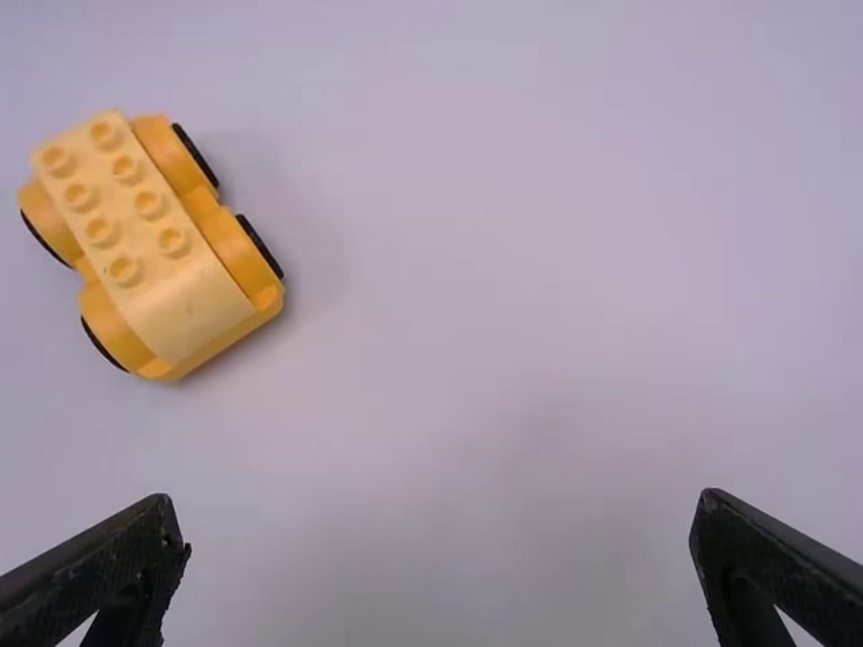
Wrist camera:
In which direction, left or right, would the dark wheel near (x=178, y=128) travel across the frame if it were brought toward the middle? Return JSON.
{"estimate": "right"}

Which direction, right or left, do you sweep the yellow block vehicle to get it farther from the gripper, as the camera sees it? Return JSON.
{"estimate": "left"}

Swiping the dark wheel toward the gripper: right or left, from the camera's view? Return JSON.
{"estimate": "right"}

